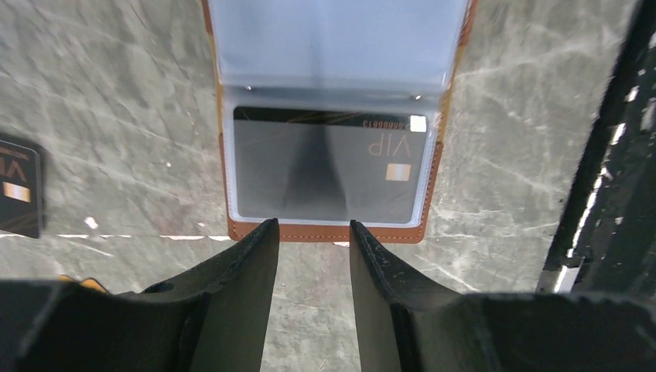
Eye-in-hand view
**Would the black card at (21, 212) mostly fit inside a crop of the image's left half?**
yes

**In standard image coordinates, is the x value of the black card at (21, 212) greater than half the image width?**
no

